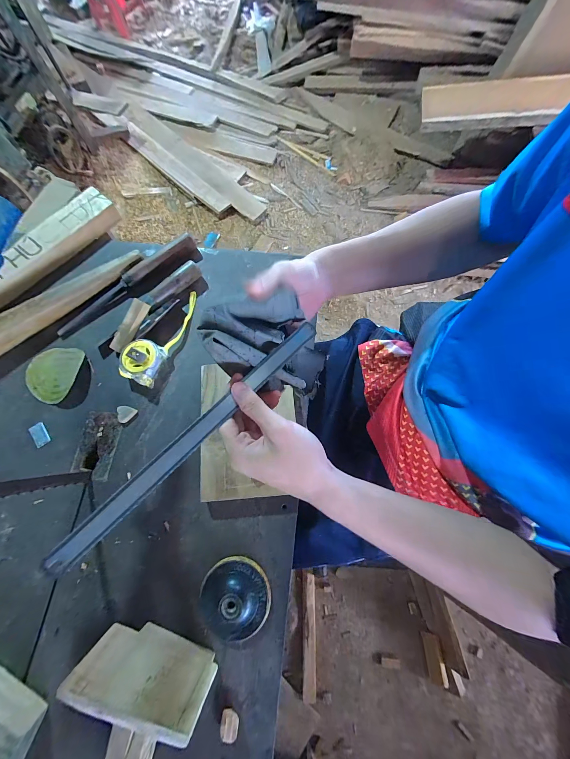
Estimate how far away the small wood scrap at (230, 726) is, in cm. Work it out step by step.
Opposite edges: (231, 708), (227, 744)
Real size ~ 4.3 cm
Size in pixels = sqrt((231 - 227)**2 + (744 - 708)**2) = 36 px
Focal length ~ 270 px
Depth = focal length * real size / size in pixels = 270 * 4.3 / 36 = 32.2 cm
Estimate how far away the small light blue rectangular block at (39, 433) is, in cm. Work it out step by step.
Opposite edges: (34, 424), (44, 445)
Real size ~ 3.7 cm
Size in pixels = sqrt((44 - 34)**2 + (445 - 424)**2) = 23 px
Depth = focal length * real size / size in pixels = 270 * 3.7 / 23 = 43.4 cm
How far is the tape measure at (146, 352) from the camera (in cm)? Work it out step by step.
Opposite edges: (195, 291), (137, 384)
Real size ~ 18.9 cm
Size in pixels = sqrt((195 - 137)**2 + (384 - 291)**2) = 110 px
Depth = focal length * real size / size in pixels = 270 * 18.9 / 110 = 46.4 cm
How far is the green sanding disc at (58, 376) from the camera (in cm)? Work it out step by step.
Opposite edges: (25, 371), (79, 371)
Real size ~ 9.2 cm
Size in pixels = 79 - 25 = 54 px
Depth = focal length * real size / size in pixels = 270 * 9.2 / 54 = 46.0 cm
